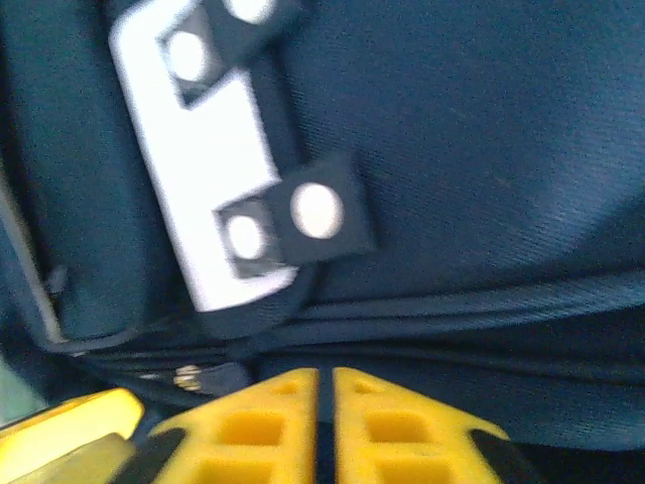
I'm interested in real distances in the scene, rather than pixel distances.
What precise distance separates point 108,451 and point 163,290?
61mm

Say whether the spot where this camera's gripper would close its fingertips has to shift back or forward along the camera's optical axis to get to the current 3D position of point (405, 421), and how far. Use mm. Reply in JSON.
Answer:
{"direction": "back", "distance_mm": 22}

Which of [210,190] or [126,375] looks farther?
[126,375]

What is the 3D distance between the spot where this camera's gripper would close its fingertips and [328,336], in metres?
0.027

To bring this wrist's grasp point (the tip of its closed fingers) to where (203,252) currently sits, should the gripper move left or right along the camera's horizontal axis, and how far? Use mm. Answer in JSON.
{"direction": "left", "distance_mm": 45}

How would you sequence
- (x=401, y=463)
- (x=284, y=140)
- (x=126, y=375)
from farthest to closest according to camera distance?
(x=126, y=375), (x=284, y=140), (x=401, y=463)

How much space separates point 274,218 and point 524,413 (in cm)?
8.3

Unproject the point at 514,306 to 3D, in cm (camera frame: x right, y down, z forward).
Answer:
(4.2, 1.5, 8.7)

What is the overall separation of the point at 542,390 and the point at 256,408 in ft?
0.226

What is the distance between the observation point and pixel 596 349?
0.088 meters

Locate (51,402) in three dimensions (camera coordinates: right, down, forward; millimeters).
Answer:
(-160, 95, 227)

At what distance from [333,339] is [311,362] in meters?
0.017

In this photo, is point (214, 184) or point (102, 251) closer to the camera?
point (214, 184)

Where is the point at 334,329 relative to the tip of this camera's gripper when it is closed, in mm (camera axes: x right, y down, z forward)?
(2, -8, 24)

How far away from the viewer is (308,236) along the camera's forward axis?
10.9 cm

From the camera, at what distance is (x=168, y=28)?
0.128m

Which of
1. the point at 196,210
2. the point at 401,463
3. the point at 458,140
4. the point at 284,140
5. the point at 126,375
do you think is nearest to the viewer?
the point at 401,463

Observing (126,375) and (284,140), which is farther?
(126,375)

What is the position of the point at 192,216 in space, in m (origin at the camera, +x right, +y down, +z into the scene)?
(-0.047, -0.008, 0.140)

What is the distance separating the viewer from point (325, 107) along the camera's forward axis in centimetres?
10.4

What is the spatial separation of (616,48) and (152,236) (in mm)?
149

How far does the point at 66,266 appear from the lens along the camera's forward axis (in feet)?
0.623

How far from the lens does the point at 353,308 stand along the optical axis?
11.2 cm

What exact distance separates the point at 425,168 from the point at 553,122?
0.090ft

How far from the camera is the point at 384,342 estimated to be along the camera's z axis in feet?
0.379

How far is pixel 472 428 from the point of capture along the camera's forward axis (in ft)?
0.210

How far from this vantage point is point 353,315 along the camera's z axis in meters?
0.112
